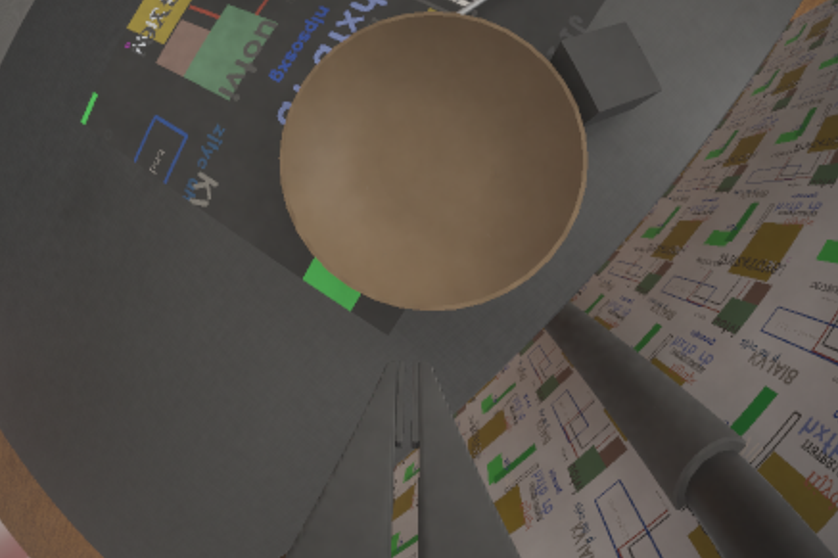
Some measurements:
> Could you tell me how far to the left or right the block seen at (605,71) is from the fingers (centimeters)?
12 cm right
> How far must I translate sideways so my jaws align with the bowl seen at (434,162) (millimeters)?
14 mm right
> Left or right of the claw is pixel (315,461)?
left
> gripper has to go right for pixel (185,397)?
no
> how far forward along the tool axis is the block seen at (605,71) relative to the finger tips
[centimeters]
approximately 15 cm
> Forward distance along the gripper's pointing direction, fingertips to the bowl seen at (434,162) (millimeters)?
approximately 173 mm
